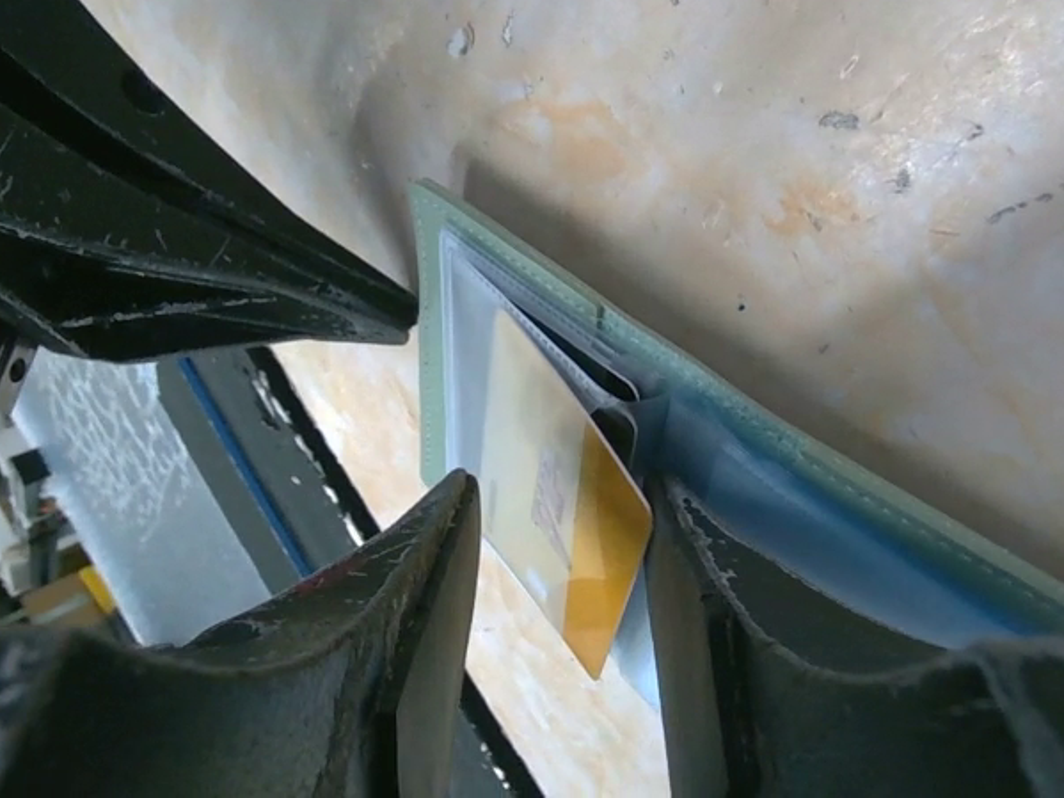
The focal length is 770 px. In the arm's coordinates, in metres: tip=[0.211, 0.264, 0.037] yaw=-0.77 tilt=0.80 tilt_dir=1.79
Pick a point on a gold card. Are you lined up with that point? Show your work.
Gold card: at (567, 521)
Where the gripper would land, going straight down: (583, 468)
Gap right in the image ≈ -0.006 m
Gap up in the image ≈ -0.017 m
Image right, in the arm's axes = (cos(yaw), sin(yaw)) = (cos(-0.77), sin(-0.77)) = (0.718, -0.696)
Image up, in the arm's axes = (-sin(yaw), cos(yaw)) = (0.696, 0.718)
Move = gap right · image right + gap up · image up = -0.006 · (0.718, -0.696) + (-0.017) · (0.696, 0.718) = (-0.016, -0.008) m
New position = tip + move = (0.211, 0.264) + (-0.016, -0.008) = (0.195, 0.256) m
Length of the move = √((-0.016)² + (-0.008)²) = 0.018 m
Lined up (within 0.02 m)? 0.018 < 0.02, so yes
